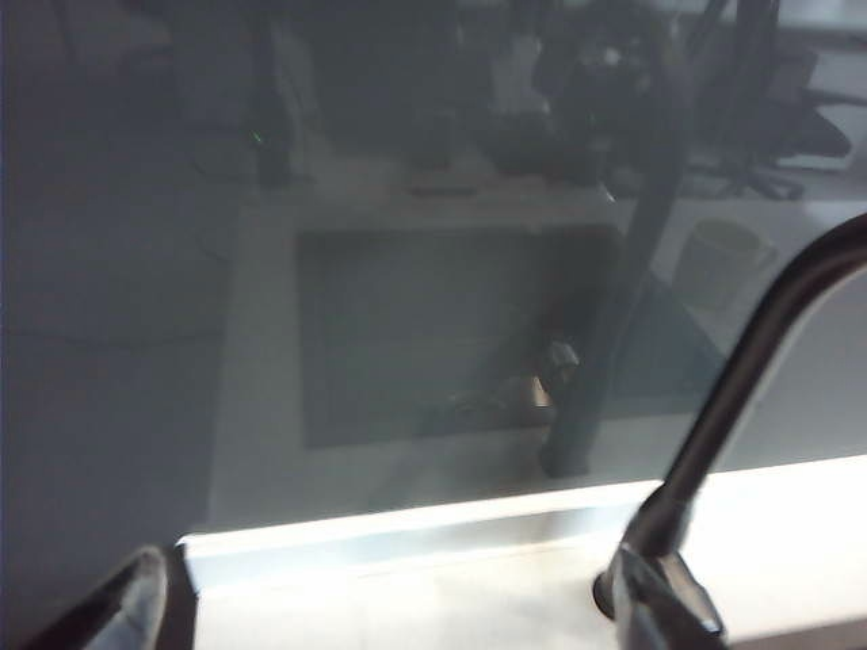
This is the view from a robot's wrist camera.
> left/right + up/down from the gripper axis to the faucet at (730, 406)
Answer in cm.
Shift 16.4 cm right and 12.4 cm down.
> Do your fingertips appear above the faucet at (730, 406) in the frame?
No.
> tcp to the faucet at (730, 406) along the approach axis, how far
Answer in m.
0.213 m along the approach axis.
